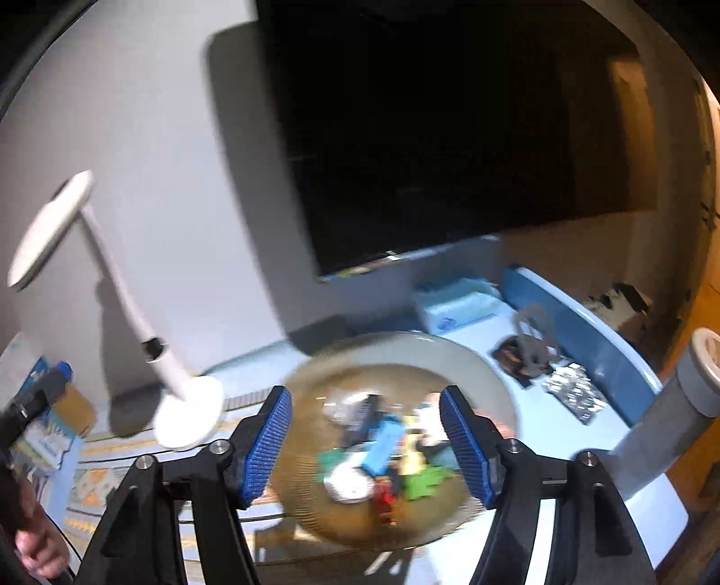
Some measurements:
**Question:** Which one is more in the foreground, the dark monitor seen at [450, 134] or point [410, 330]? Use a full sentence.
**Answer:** Between the dark monitor seen at [450, 134] and point [410, 330], the one closer to the camera is the dark monitor seen at [450, 134].

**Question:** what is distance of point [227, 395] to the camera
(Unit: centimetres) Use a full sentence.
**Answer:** From where the picture was taken, point [227, 395] is about 43cm away.

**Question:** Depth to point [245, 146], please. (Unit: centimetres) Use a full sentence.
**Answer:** The depth of point [245, 146] is 30cm.

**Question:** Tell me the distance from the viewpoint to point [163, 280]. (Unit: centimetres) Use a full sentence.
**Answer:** Measured from the camera, point [163, 280] is 37cm away.

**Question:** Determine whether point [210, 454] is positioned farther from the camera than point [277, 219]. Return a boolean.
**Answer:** False

